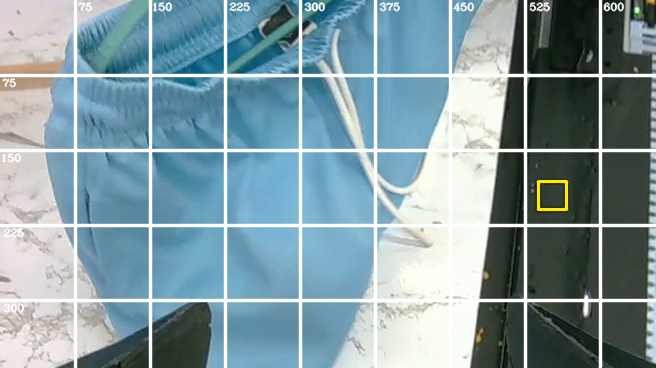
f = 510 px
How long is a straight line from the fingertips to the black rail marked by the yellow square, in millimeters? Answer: roughly 372 millimeters
